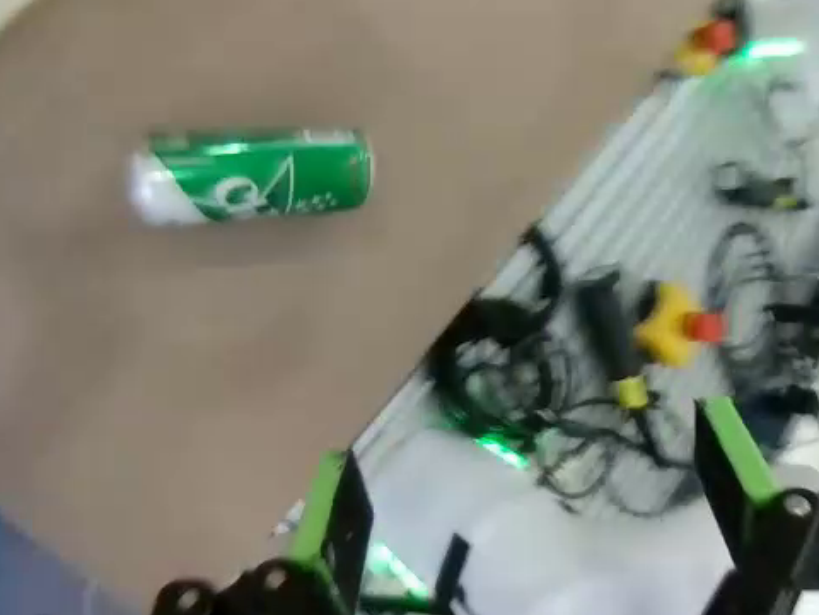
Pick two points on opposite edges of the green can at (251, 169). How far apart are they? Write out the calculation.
Actual size ≈ 4.6 cm
Endpoints: (250, 132), (254, 216)
Size in the image = √((254 − 250)² + (216 − 132)²) = 84 px
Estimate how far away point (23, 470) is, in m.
0.276
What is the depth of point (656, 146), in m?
0.757
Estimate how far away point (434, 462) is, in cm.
51.9
